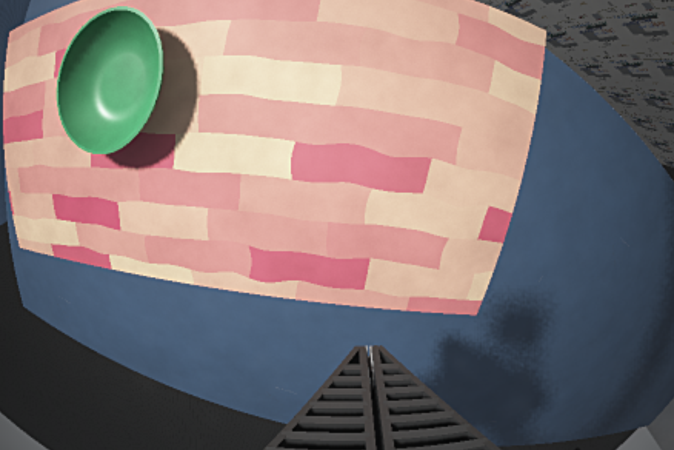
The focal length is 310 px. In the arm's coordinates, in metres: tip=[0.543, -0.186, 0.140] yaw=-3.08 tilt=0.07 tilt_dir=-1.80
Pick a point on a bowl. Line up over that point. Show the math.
Bowl: pixel (110, 79)
Where the gripper would land: (352, 231)
Error right in the image ≈ -0.214 m
Error up in the image ≈ 0.150 m
Image right, in the arm's axes = (cos(yaw), sin(yaw)) = (cos(-3.08), sin(-3.08)) = (-0.998, -0.062)
Image up, in the arm's axes = (-sin(yaw), cos(yaw)) = (0.062, -0.998)
Move = error right * image right + error up * image up = -0.214 * (-0.998, -0.062) + 0.150 * (0.062, -0.998) = (0.223, -0.136) m
Goal = tip + move = (0.543, -0.186) + (0.223, -0.136) = (0.766, -0.322) m
Length of the move = sqrt(0.223^2 + (-0.136)^2) = 0.261 m
Lined up to begin with (within 0.02 m)? 0.261 >= 0.02, so no
